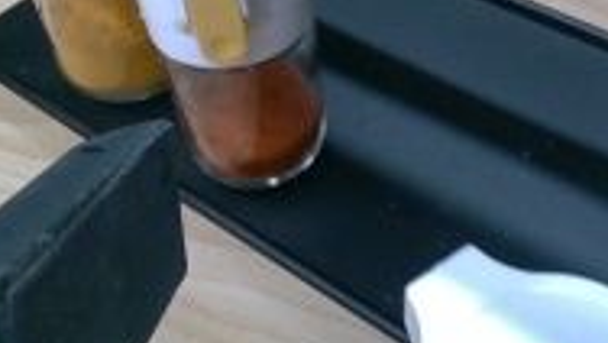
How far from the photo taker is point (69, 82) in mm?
350

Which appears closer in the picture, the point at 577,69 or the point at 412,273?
the point at 412,273

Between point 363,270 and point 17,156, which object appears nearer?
point 363,270

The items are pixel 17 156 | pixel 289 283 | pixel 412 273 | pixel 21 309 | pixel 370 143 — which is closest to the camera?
pixel 21 309

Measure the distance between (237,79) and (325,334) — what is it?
109 mm

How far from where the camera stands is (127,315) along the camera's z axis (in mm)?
85

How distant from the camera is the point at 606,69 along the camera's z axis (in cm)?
33.5

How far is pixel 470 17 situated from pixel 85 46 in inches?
7.55

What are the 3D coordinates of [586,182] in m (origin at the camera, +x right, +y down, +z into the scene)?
(0.125, 0.006, 0.298)

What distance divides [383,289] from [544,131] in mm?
110

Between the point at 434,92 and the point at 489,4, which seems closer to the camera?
the point at 434,92

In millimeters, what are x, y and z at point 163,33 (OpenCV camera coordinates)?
(-46, -47, 243)

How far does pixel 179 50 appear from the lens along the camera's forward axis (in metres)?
0.245

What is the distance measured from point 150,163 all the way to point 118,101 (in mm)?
269

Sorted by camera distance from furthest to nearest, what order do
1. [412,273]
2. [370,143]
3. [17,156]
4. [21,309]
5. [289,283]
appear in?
[17,156] > [370,143] > [289,283] > [412,273] > [21,309]

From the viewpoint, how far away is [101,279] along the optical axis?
7.9cm

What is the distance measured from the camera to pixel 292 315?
29.6 cm

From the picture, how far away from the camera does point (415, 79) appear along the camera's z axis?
34.5 cm

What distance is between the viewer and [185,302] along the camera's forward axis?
0.305 meters

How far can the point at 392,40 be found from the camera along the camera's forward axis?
363 millimetres

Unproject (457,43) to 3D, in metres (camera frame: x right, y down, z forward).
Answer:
(0.080, -0.067, 0.357)

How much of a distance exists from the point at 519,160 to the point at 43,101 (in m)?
0.227
